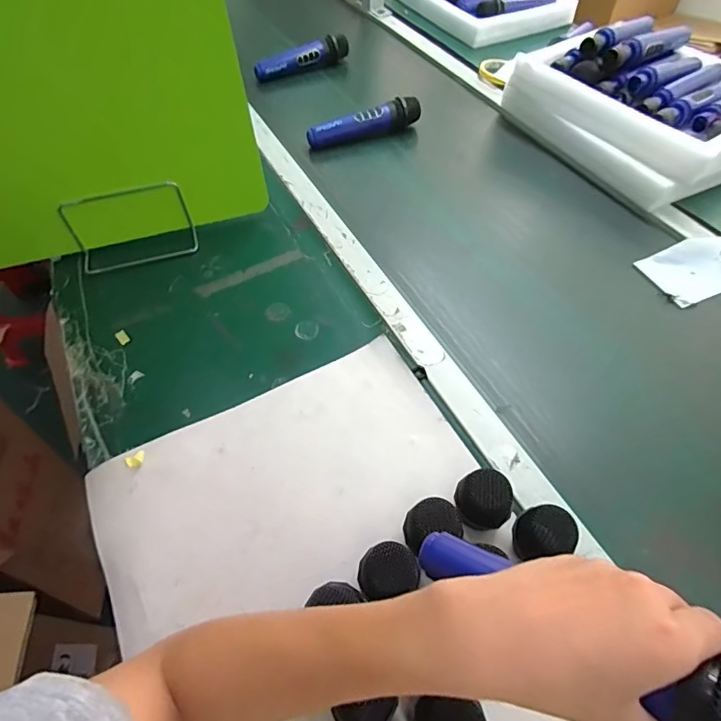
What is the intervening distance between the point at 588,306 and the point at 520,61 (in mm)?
470

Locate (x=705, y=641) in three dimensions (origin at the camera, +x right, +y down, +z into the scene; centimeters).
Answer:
(15.3, 12.5, 20.1)

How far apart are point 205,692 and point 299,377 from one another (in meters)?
0.30

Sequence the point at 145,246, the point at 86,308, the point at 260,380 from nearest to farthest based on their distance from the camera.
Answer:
the point at 260,380, the point at 86,308, the point at 145,246

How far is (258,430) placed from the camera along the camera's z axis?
47.5 cm

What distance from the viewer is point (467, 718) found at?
0.967ft

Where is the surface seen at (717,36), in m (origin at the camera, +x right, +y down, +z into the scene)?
(1.495, -1.354, 1.903)

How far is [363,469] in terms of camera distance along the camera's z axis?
0.44 metres

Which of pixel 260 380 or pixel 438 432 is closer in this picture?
pixel 438 432

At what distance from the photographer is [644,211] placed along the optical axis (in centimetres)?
67.4

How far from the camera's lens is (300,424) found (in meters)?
0.47

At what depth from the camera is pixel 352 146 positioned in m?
0.79

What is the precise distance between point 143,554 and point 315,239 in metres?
0.43

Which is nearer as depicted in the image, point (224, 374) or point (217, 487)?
point (217, 487)

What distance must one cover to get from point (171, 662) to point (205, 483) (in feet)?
0.57

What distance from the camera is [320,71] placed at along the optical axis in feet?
3.09

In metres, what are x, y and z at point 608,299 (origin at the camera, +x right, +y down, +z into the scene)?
(0.320, -0.079, 0.587)

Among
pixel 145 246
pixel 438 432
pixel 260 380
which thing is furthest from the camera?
pixel 145 246

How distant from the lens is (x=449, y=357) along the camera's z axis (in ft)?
1.71

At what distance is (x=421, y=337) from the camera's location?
0.54m

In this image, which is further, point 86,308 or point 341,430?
point 86,308

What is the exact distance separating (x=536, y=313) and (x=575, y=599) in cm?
41.8

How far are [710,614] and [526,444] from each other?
0.25 m
